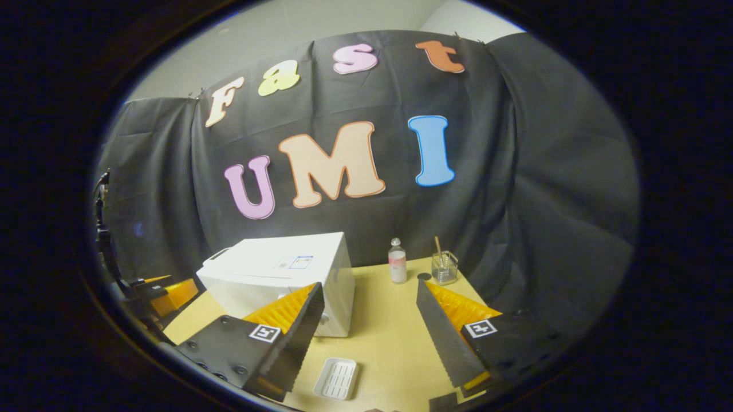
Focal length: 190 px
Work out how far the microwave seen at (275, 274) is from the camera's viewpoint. 0.352 m.
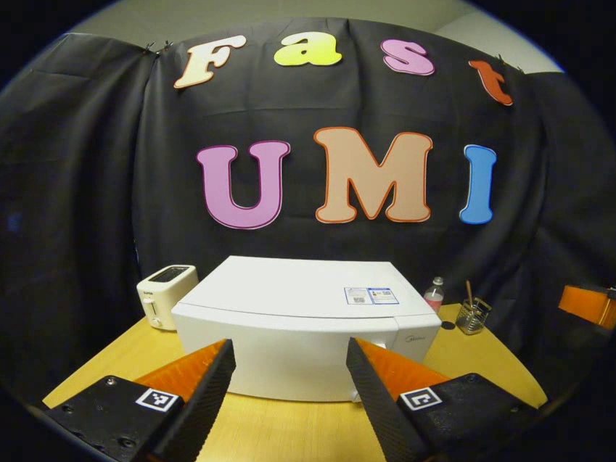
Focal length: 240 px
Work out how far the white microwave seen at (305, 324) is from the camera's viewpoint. 0.262 m.
